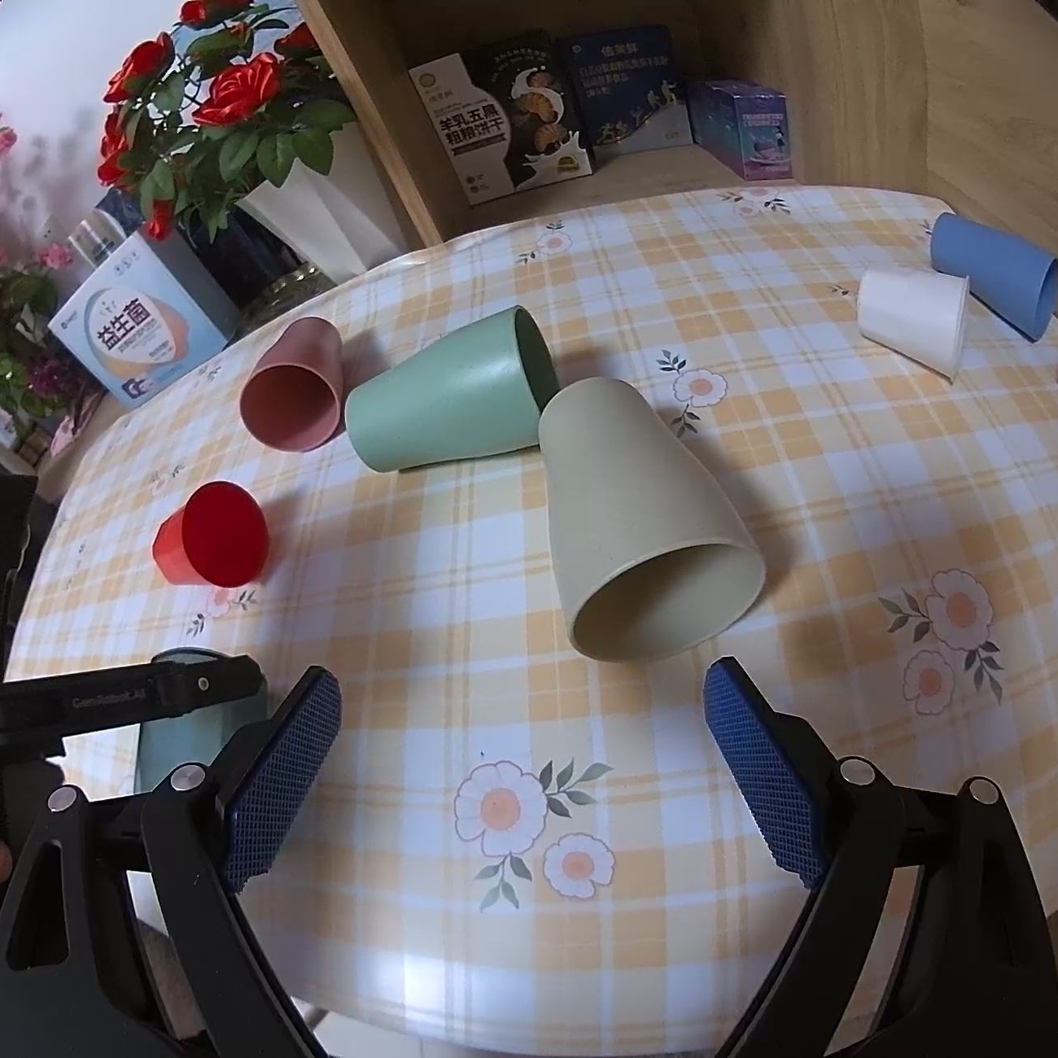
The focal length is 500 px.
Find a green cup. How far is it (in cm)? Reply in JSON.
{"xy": [474, 395], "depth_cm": 22.3}
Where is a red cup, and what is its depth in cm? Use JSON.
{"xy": [216, 538], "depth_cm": 26.4}
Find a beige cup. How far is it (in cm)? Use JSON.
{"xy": [672, 541], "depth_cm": 13.6}
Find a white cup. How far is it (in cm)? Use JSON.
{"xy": [907, 310], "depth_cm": 19.1}
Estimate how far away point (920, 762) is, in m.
0.131
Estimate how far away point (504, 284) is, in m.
0.372
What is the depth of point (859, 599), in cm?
17.2
